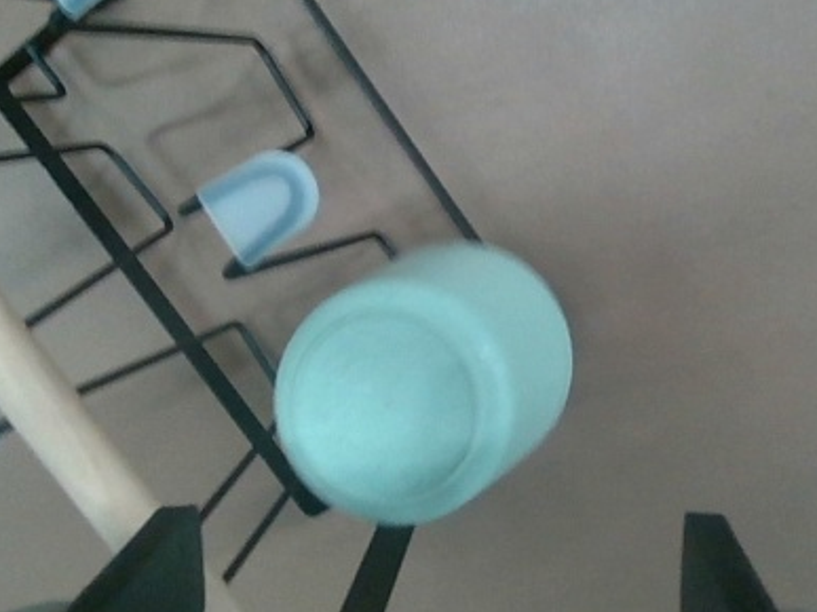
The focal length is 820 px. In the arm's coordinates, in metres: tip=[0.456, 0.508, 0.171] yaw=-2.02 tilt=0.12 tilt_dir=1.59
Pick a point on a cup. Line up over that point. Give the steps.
Cup: at (423, 380)
Going straight down, the gripper lands at: (483, 420)
Error right in the image ≈ -0.017 m
Error up in the image ≈ 0.008 m
Image right, in the arm's axes = (cos(yaw), sin(yaw)) = (cos(-2.02), sin(-2.02)) = (-0.434, -0.901)
Image up, in the arm's axes = (-sin(yaw), cos(yaw)) = (0.901, -0.434)
Move = error right × image right + error up × image up = -0.017 × (-0.434, -0.901) + 0.008 × (0.901, -0.434) = (0.015, 0.012) m
Target = tip + move = (0.456, 0.508) + (0.015, 0.012) = (0.471, 0.520) m
Length of the move = √(0.015² + 0.012²) = 0.019 m
Lined up already (within 0.02 m)? 0.019 < 0.02, so yes
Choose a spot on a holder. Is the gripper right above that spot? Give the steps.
Holder: at (148, 281)
Going straight down, the gripper lands at: (483, 420)
Error right in the image ≈ -0.155 m
Error up in the image ≈ 0.011 m
Image right, in the arm's axes = (cos(yaw), sin(yaw)) = (cos(-2.02), sin(-2.02)) = (-0.434, -0.901)
Image up, in the arm's axes = (-sin(yaw), cos(yaw)) = (0.901, -0.434)
Move = error right × image right + error up × image up = -0.155 × (-0.434, -0.901) + 0.011 × (0.901, -0.434) = (0.077, 0.135) m
Target = tip + move = (0.456, 0.508) + (0.077, 0.135) = (0.533, 0.643) m
Length of the move = √(0.077² + 0.135²) = 0.155 m
Lined up (within 0.02 m)? 0.155 ≥ 0.02, so no
